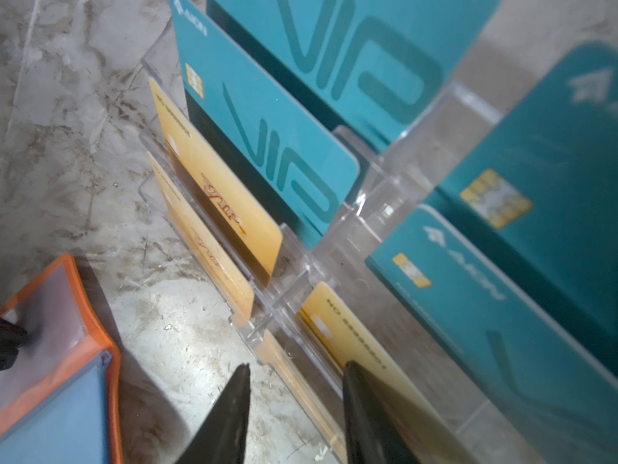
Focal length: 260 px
the gold credit card near (x=248, y=226) fingertip range: 2.2 inches.
